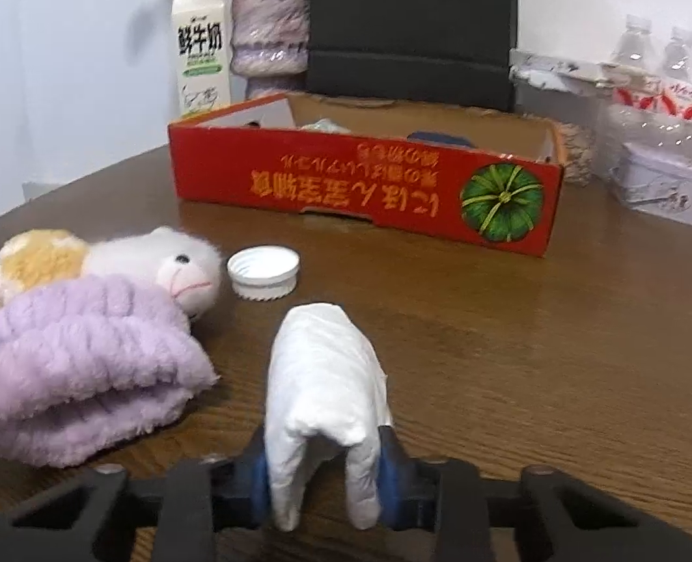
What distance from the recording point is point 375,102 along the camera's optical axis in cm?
54.9

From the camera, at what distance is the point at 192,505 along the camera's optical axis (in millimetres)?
72

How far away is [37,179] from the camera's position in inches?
43.85

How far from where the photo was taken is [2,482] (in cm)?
14.8

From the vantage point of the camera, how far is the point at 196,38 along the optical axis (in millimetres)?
575

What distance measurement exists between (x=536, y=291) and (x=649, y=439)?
130 mm

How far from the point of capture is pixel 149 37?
2.583 ft

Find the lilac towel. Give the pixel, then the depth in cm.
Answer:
(83, 367), 14.8 cm

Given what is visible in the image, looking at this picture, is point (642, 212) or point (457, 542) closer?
point (457, 542)

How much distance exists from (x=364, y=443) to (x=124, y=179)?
512mm

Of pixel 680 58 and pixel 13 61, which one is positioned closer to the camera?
pixel 680 58

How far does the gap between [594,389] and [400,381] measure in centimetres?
9.8

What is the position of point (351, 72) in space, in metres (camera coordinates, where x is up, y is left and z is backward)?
(0.260, -0.009, -0.564)

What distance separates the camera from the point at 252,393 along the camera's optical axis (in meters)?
0.21

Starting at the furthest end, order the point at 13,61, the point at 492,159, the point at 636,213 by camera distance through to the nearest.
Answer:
the point at 13,61, the point at 636,213, the point at 492,159

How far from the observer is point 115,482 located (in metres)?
0.08

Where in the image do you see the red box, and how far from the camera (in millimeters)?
(362, 186), 360 millimeters

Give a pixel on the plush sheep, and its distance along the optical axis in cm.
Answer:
[115, 260], 20.5 cm

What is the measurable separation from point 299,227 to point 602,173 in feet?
1.32

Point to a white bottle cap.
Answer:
(263, 272)

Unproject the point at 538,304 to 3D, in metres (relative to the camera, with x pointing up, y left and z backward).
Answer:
(-0.013, -0.117, -0.278)
